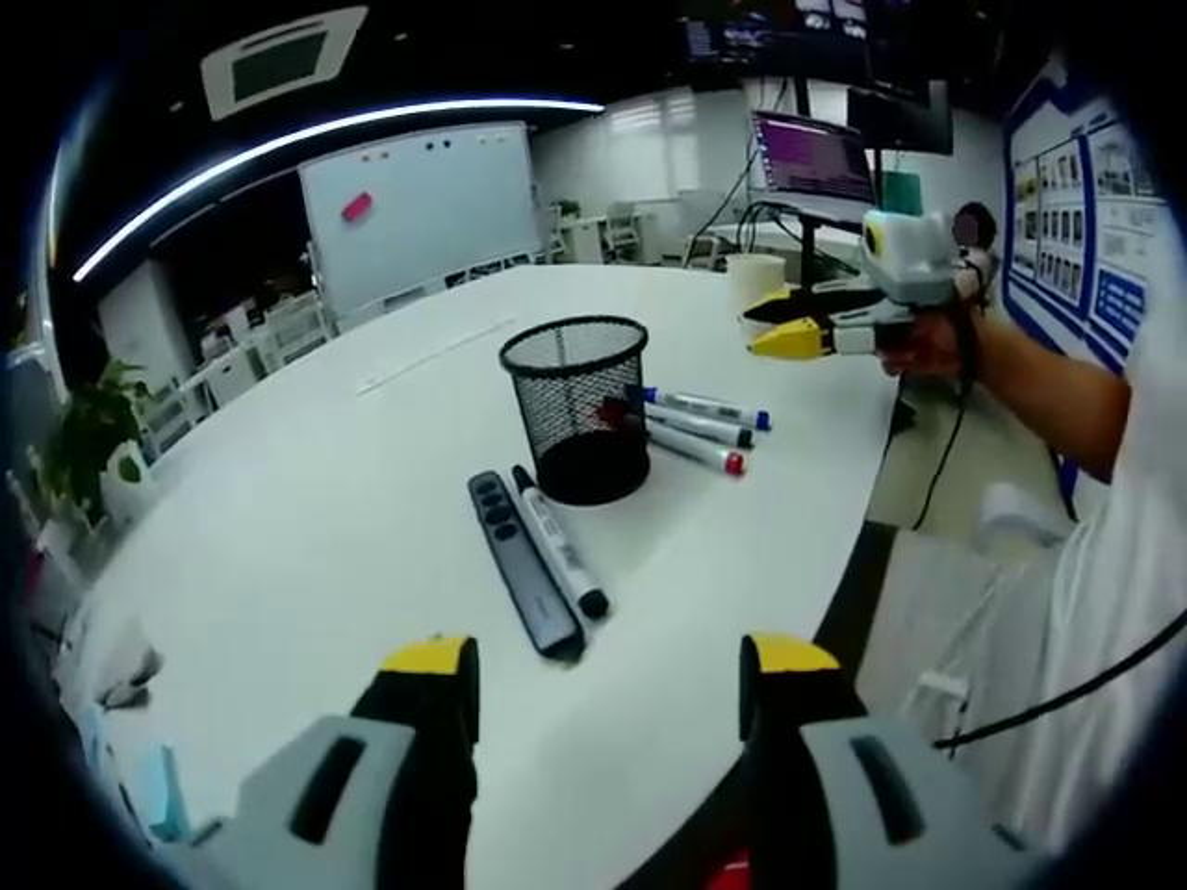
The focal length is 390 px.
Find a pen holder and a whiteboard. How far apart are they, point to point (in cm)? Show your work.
Pen holder: pixel (590, 471), depth ≈ 23.8 cm
Whiteboard: pixel (451, 208), depth ≈ 114.8 cm
Offset in the image plane ≈ 106.7 cm
Depth offset = 114.8 - 23.8 = 91.0 cm
Total distance = √(offset in the image plane² + depth offset²) = √(106.7² + 91.0²) = 140.2 cm
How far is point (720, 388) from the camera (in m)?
0.359
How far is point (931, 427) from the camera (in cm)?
141.2
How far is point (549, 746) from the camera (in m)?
0.131
